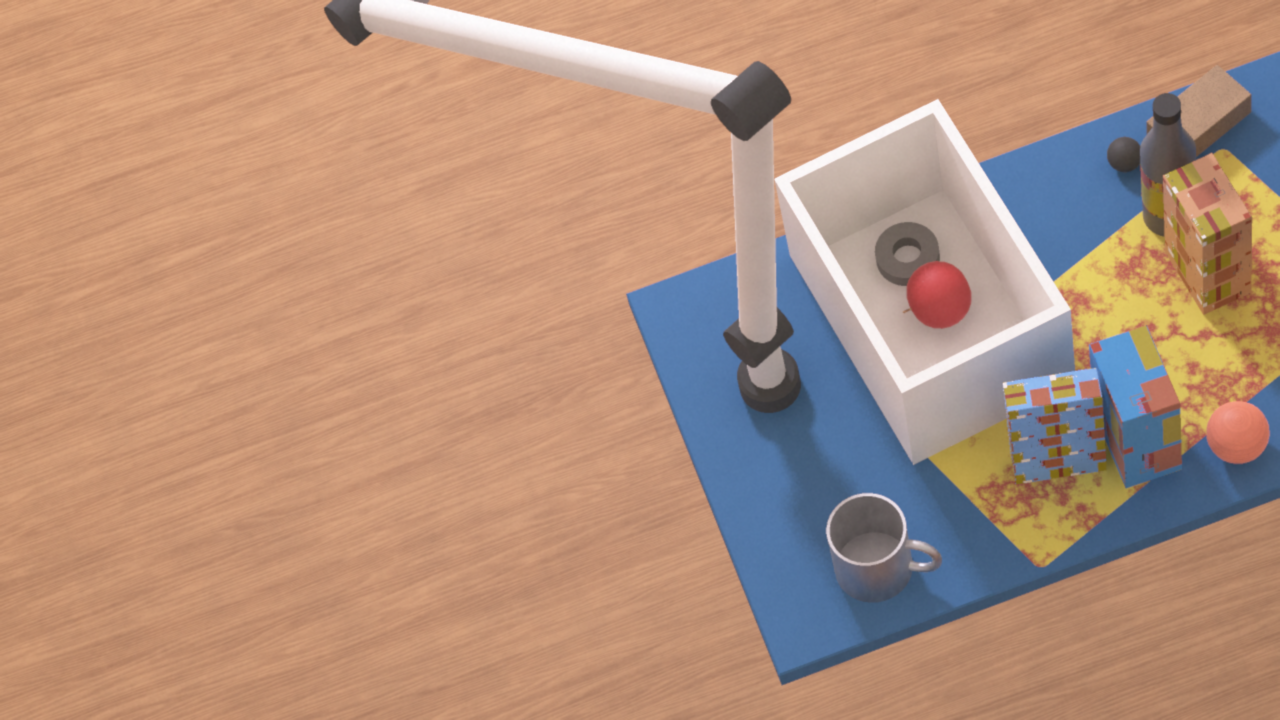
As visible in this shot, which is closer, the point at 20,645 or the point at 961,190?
the point at 961,190

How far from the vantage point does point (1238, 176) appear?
4.30 meters

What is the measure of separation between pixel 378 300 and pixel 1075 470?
1.48 meters

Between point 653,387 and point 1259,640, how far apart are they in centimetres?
88.8

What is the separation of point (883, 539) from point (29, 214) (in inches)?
71.22

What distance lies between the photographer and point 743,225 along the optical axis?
12.608ft

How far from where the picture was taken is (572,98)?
5467 millimetres

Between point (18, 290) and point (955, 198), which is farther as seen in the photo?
point (18, 290)

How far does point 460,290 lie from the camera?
17.533 ft

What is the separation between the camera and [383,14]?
390.9cm

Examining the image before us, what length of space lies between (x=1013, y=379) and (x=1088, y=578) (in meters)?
0.94

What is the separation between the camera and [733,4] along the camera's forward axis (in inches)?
216.71

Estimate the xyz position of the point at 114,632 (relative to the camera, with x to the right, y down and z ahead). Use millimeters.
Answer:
(-704, 365, 5168)

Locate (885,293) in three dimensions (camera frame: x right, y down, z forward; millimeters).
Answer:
(273, -74, 4286)

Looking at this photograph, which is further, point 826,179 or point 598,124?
point 598,124

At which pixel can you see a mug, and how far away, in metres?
(874, 548), 4.141 metres

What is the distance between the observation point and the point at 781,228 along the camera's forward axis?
5322mm

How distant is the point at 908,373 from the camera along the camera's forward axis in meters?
4.24
